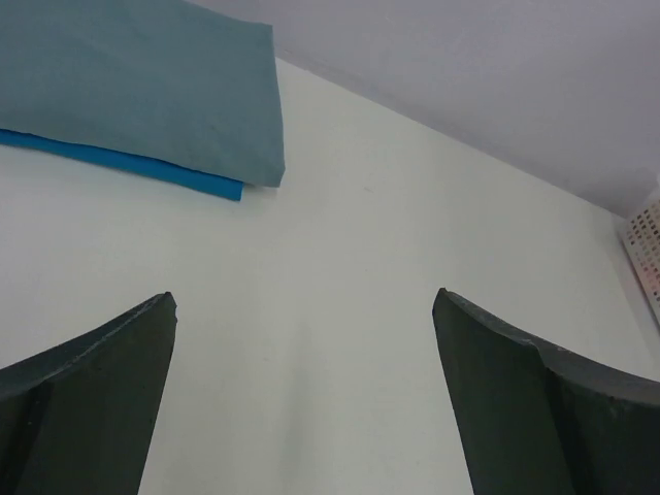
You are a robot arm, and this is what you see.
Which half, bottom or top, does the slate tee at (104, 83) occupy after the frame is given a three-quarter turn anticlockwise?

top

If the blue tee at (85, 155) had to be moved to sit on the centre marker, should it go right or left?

right

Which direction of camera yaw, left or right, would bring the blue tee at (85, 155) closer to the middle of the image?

left

